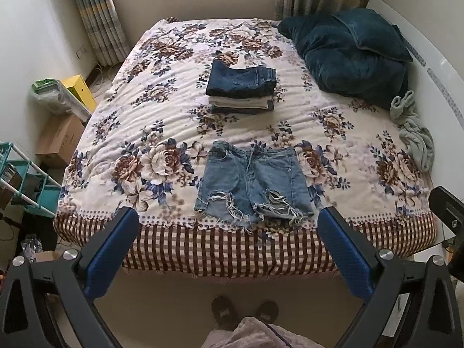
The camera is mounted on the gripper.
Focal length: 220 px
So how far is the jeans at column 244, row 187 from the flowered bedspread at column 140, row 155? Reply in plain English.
Best guess: 18.9 inches.
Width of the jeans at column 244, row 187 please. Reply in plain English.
Around 16.3 inches across.
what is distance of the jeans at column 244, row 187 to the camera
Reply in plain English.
Roughly 32.2 inches from the viewpoint.
